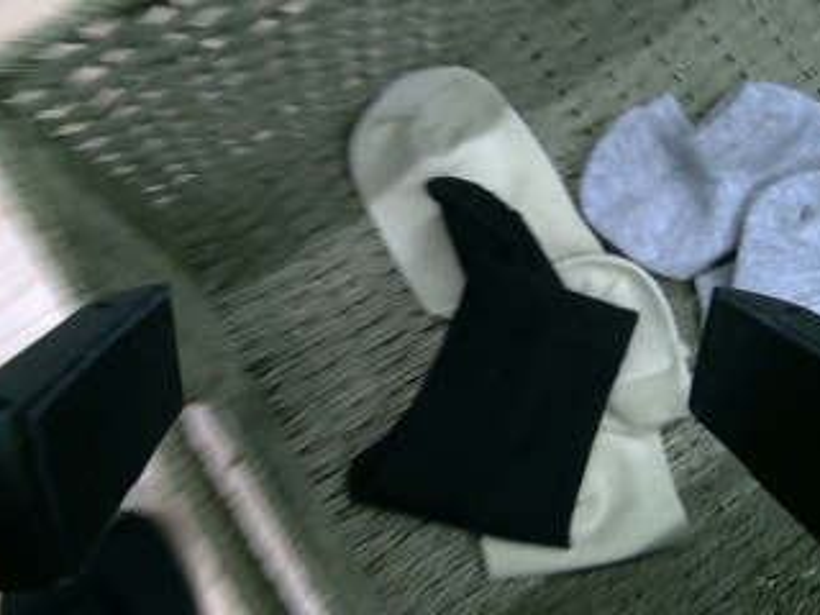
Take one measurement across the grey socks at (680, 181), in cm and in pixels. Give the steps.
Physical span: about 9.2 cm
Edges: (606, 235), (803, 92)
Span in the image = sqrt((803 - 606)^2 + (235 - 92)^2) = 243 px
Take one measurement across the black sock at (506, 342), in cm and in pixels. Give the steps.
Physical span: about 11.4 cm
Edges: (454, 527), (536, 241)
Span in the image = sqrt((536 - 454)^2 + (527 - 241)^2) = 298 px
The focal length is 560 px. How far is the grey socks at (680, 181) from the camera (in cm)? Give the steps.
Distance = focal length * physical span / span in the image = 560 * 9.2 / 243 = 21.2 cm
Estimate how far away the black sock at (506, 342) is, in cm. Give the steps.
Distance = focal length * physical span / span in the image = 560 * 11.4 / 298 = 21.4 cm
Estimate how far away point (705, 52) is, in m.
0.256
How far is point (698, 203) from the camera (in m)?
0.225
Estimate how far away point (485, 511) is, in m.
0.208
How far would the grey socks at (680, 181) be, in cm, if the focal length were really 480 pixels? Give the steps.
Distance = focal length * physical span / span in the image = 480 * 9.2 / 243 = 18.2 cm
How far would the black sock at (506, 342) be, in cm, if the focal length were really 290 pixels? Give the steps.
Distance = focal length * physical span / span in the image = 290 * 11.4 / 298 = 11.1 cm
